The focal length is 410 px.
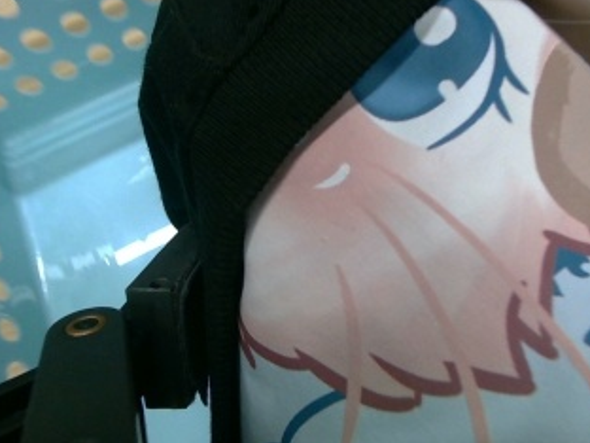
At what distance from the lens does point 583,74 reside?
52 mm

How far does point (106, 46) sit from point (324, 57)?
0.481 ft

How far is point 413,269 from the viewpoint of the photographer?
4.7 cm

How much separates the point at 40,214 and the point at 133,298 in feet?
0.411

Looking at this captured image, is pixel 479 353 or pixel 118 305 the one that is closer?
pixel 479 353

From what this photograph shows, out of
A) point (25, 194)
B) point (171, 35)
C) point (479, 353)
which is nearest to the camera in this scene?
point (479, 353)

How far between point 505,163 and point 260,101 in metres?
0.032

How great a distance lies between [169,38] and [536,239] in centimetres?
6.1

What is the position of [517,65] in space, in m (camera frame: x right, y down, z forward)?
(0.028, -0.019, 0.049)

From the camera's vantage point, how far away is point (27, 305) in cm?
15.3

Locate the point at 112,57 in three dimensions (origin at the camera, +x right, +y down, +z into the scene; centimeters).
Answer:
(-7.4, -6.7, 17.1)

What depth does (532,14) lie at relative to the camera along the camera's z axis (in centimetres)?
5.2

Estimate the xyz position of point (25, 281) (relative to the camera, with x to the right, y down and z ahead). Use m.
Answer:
(-0.100, 0.022, 0.158)

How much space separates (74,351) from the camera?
67 mm

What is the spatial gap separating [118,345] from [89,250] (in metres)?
0.112

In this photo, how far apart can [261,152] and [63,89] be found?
0.515 ft

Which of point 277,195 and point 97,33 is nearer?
point 277,195

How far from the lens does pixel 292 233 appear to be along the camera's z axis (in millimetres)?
52

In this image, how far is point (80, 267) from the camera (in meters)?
0.165

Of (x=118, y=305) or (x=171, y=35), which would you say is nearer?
(x=171, y=35)

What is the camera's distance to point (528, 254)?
1.80 inches

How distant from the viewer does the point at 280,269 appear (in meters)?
0.053

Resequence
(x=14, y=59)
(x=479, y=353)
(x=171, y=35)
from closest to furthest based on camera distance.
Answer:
(x=479, y=353), (x=171, y=35), (x=14, y=59)
